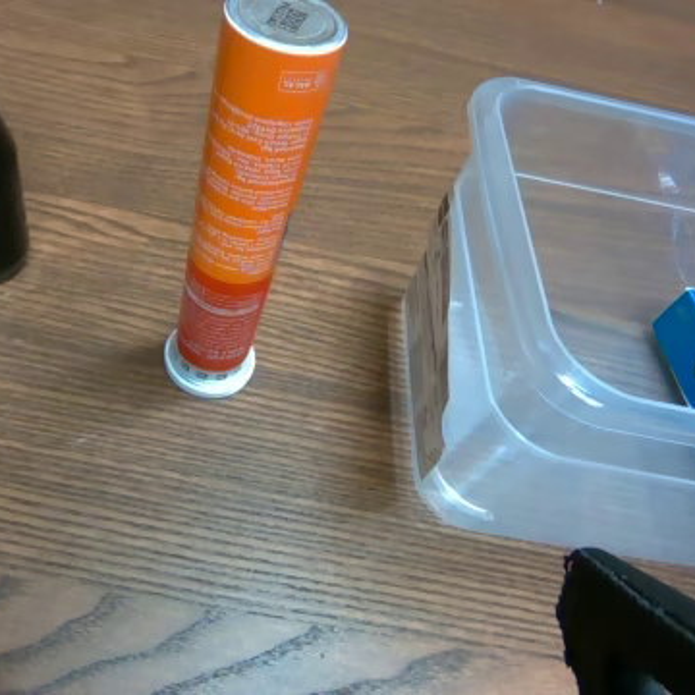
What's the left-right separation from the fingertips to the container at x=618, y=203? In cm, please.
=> 13.7 centimeters right
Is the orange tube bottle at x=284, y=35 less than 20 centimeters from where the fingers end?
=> yes
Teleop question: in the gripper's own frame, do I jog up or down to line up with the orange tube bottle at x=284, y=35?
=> up
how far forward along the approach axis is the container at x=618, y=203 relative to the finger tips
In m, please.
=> ~0.166 meters
